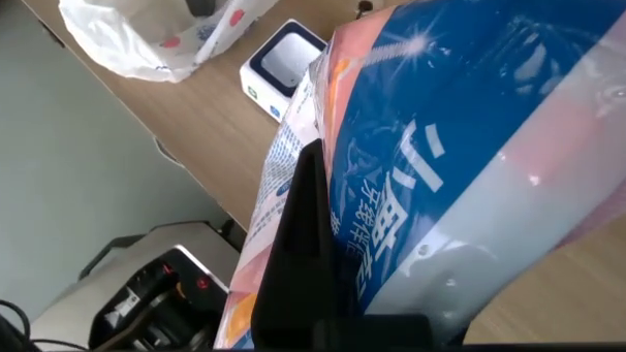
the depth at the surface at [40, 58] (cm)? 136.4 cm
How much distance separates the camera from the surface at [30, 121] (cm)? 124.9 cm
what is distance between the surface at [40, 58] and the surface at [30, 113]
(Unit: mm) 272 mm
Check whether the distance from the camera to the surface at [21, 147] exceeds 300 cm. No
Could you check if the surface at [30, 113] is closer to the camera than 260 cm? Yes
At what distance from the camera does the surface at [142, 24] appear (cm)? 52.3 cm
